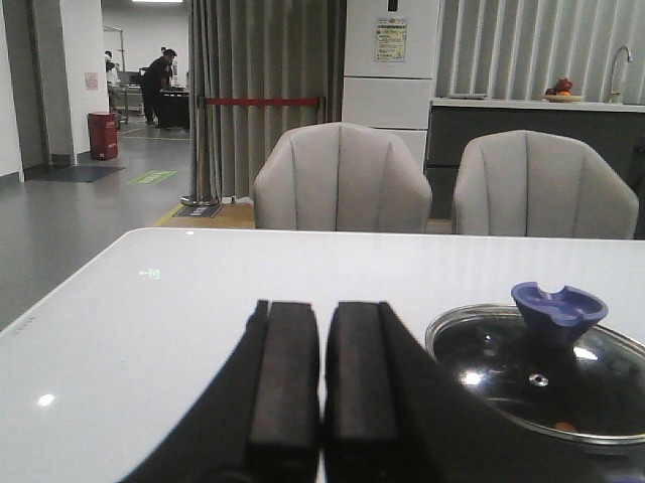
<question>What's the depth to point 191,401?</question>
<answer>44.2 centimeters.</answer>
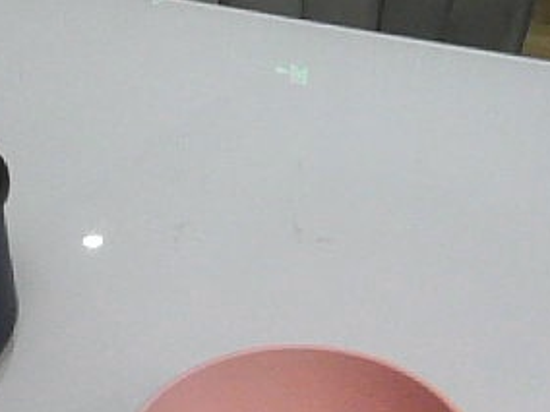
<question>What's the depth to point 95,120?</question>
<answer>75.0 centimeters.</answer>
